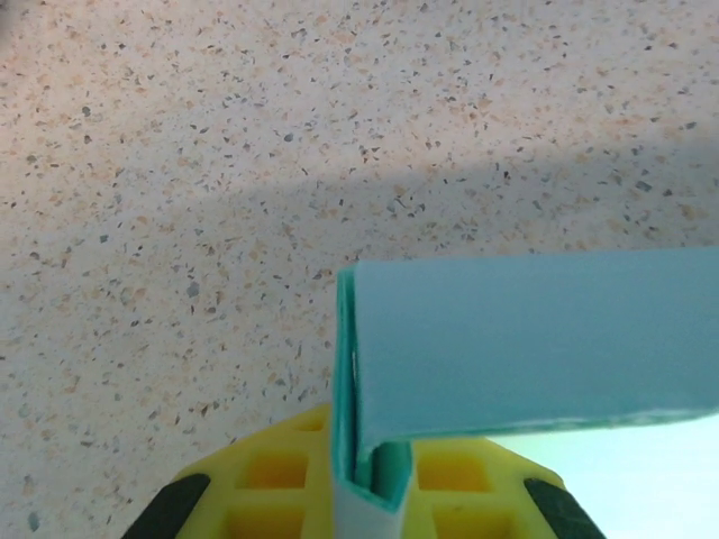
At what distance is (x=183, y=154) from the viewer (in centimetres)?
15.8

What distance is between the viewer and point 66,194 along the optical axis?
15.8 centimetres

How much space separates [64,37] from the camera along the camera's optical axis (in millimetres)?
173

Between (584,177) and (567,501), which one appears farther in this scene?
(584,177)

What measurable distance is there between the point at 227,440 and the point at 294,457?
7.7 cm

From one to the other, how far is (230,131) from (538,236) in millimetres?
114

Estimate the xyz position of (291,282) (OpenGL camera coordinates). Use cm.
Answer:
(-2.2, -0.4, -14.5)

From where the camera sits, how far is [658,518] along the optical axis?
0.13 m

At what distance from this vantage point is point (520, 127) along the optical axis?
15.1 cm

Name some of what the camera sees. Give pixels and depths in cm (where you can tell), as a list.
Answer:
- box (528, 337)
- table (225, 168): 15.6 cm

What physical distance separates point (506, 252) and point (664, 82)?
0.276 feet

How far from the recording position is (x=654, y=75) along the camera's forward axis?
0.498 feet

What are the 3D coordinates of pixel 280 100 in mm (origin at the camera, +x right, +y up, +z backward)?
(-29, 62, -160)

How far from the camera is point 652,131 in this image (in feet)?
0.48

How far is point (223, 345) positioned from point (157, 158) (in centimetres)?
7.3

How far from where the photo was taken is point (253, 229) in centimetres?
15.0

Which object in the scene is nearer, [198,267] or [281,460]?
[281,460]
